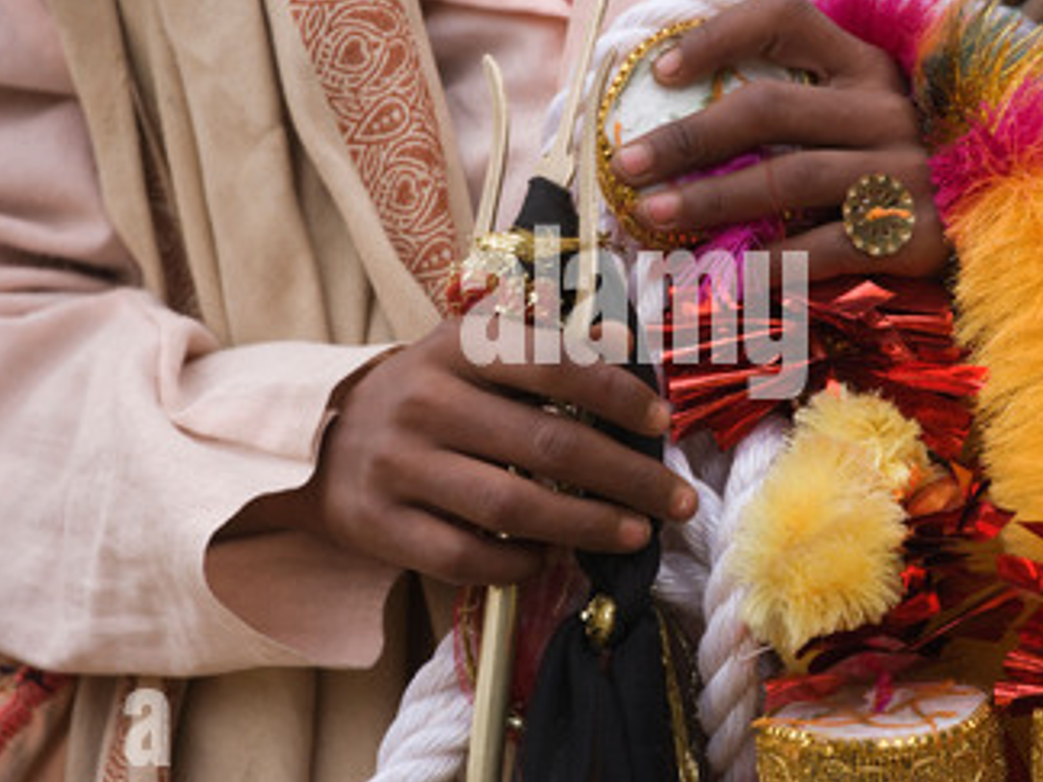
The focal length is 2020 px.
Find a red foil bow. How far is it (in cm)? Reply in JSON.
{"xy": [835, 352], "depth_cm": 89.3}
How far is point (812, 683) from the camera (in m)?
0.82
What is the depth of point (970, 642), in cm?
87.5
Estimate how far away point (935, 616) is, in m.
0.85
